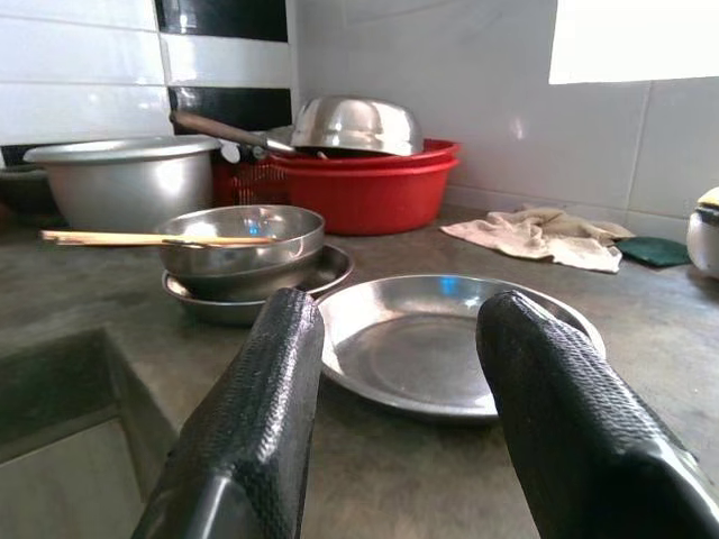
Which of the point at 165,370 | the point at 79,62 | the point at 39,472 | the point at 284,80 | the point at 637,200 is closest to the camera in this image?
the point at 165,370

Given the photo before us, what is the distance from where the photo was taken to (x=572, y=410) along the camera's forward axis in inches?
2.46

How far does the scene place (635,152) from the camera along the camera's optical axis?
22.30 inches

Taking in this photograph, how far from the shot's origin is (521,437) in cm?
7.8

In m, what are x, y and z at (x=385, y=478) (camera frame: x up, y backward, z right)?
(-0.102, -0.216, 0.011)

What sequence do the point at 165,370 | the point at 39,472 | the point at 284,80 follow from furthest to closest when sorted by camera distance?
the point at 284,80 > the point at 39,472 > the point at 165,370

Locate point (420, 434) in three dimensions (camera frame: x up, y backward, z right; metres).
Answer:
(-0.091, -0.245, 0.032)

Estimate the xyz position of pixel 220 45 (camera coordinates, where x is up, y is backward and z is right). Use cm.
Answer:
(44.6, -92.8, -28.7)

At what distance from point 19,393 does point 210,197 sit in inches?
14.68

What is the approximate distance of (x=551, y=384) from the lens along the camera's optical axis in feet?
0.22

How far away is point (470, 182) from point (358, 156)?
24.4cm

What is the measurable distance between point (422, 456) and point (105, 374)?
30.0cm

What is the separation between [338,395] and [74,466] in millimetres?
285

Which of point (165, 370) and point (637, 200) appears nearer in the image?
point (165, 370)

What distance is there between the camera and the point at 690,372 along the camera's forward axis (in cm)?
29.8

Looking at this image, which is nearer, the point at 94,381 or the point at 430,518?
the point at 430,518

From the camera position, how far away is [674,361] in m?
0.31

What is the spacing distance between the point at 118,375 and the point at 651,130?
2.056 ft

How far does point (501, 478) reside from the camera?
0.21 metres

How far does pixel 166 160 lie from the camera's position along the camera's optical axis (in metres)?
0.57

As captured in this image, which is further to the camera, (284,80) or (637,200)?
(284,80)

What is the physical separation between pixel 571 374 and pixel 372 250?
1.646ft

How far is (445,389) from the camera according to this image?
11.12 inches
